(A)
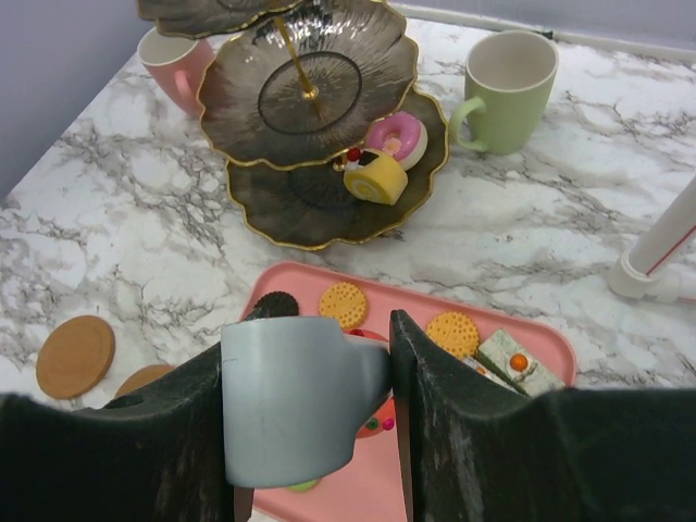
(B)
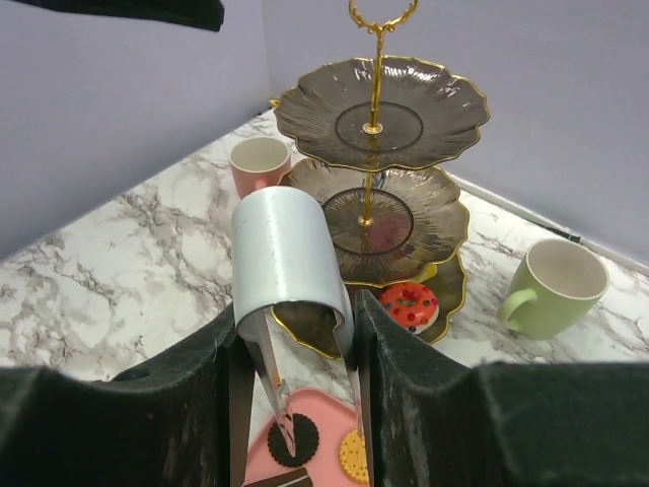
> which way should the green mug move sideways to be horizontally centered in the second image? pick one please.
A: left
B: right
A: left
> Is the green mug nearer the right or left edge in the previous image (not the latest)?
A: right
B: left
A: right
